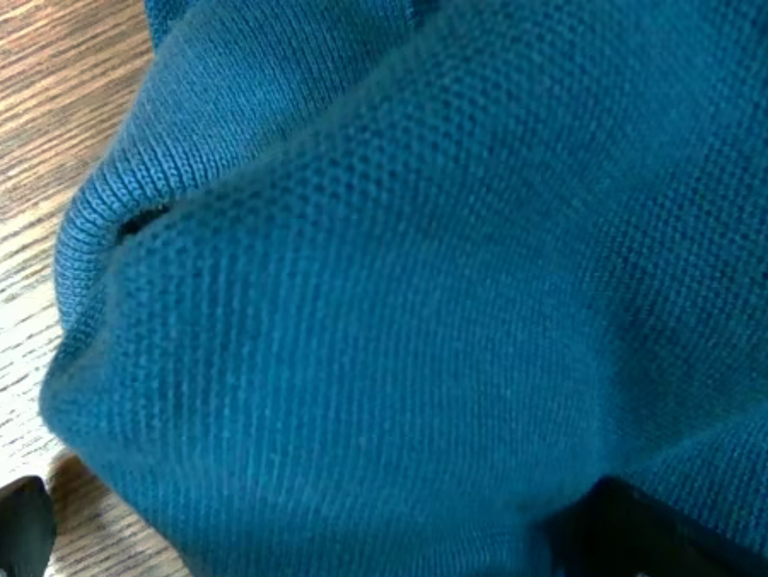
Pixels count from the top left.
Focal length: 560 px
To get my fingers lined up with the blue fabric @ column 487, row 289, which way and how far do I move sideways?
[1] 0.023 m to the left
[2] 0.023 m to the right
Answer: [2] 0.023 m to the right
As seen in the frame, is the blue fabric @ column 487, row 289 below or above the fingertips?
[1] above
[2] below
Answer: [1] above
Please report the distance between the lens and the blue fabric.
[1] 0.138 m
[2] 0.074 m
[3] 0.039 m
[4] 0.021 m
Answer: [2] 0.074 m
